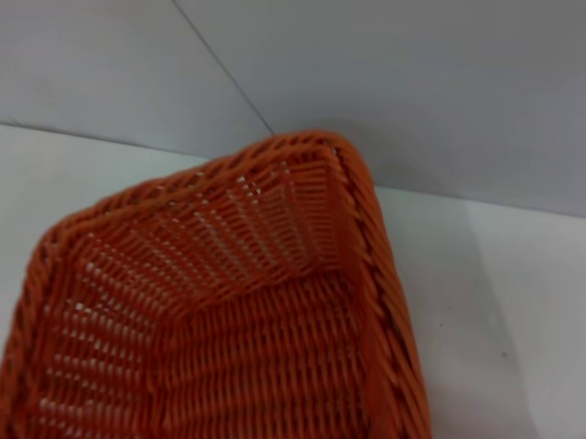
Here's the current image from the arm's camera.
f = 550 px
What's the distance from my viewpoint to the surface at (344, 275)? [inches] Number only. 14.4
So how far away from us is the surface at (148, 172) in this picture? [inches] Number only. 19.5
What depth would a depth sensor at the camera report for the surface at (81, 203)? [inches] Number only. 20.2
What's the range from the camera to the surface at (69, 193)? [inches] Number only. 20.8
